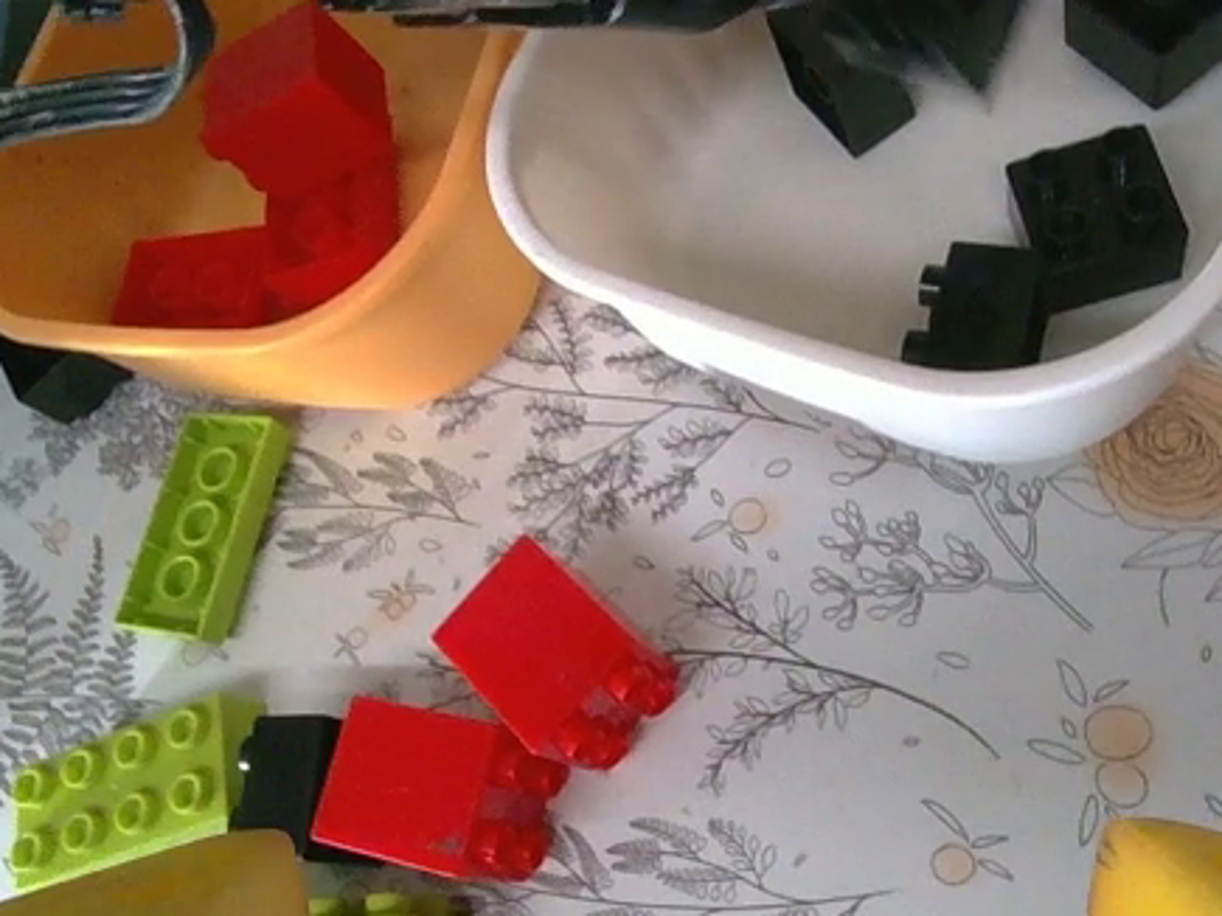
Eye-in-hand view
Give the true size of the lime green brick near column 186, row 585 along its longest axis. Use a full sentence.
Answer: In the real world, the longest dimension of the lime green brick near column 186, row 585 is about 6.4 centimetres.
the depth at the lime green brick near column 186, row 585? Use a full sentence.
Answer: The camera is separated from the lime green brick near column 186, row 585 by 30.2 centimetres.
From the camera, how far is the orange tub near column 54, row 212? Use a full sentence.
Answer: The camera depth at the orange tub near column 54, row 212 is 31.8 centimetres.
